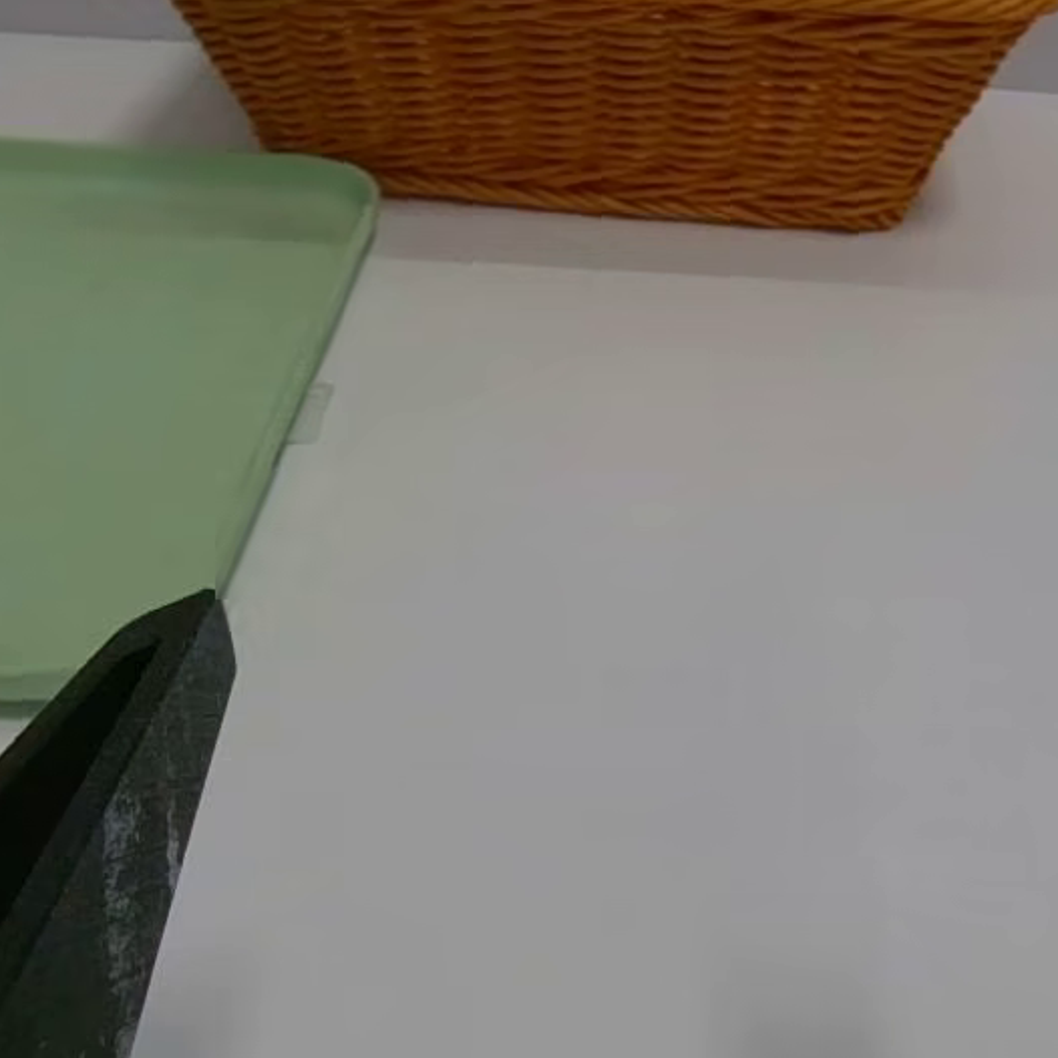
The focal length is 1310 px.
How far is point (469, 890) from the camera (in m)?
0.235
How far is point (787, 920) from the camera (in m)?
0.234
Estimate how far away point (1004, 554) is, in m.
0.318
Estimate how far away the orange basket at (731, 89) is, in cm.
42.3
